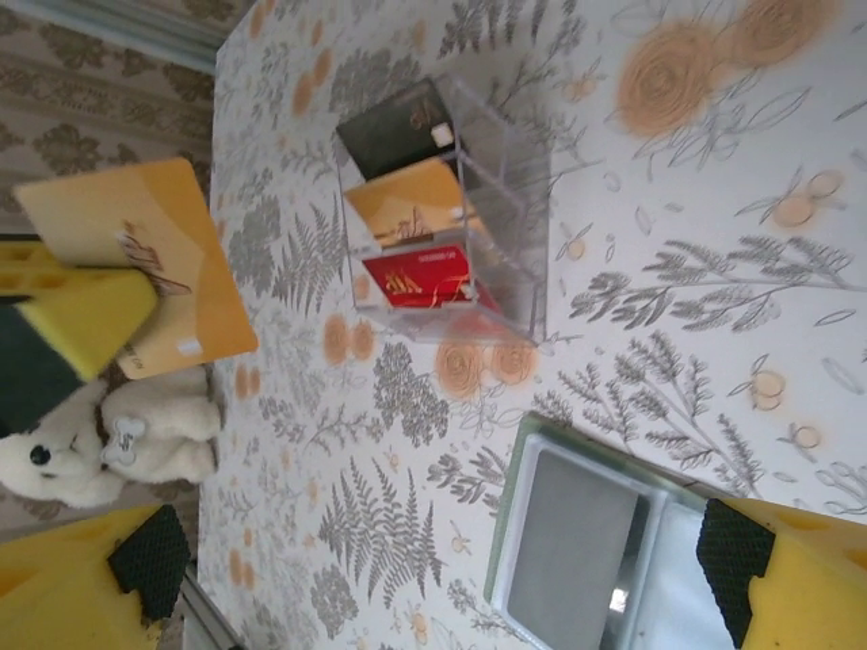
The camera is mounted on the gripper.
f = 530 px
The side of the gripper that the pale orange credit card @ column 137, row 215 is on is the left.
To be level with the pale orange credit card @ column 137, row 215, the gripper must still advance 11.0 cm.
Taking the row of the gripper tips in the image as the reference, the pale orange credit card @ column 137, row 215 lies above it.
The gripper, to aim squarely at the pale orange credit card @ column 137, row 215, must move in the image up.
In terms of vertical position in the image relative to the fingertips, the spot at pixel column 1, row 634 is further down.
